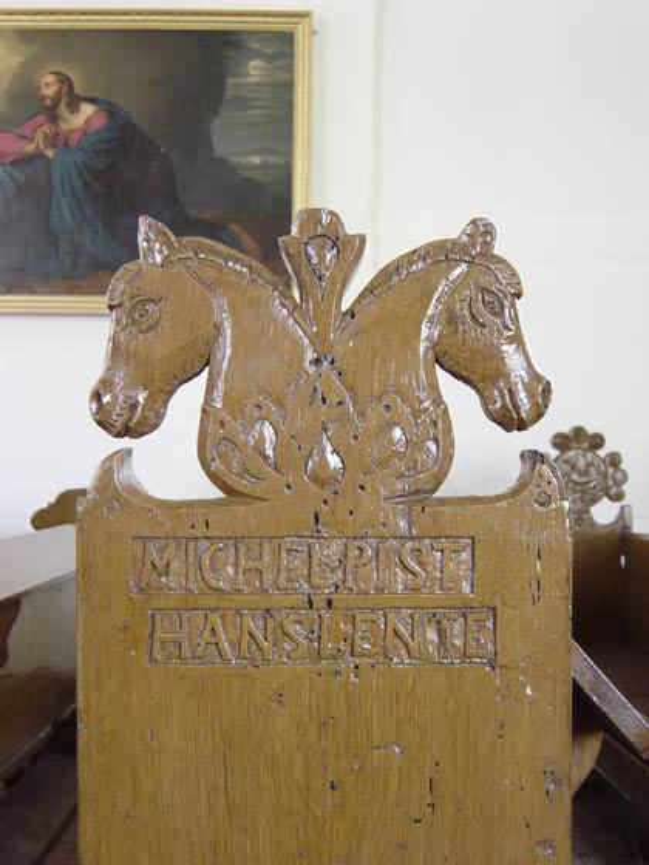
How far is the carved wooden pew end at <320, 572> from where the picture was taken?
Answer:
It's about 93.7 centimeters away.
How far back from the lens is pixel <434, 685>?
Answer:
About 93.5 centimeters from the camera.
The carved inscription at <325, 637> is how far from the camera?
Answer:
93.5 centimeters, roughly.
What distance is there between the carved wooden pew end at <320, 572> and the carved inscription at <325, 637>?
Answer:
That's roughly 5.1 centimeters.
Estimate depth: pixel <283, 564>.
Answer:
Roughly 93.7 centimeters from the viewpoint.
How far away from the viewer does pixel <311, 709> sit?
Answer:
Maybe 93.4 centimeters.
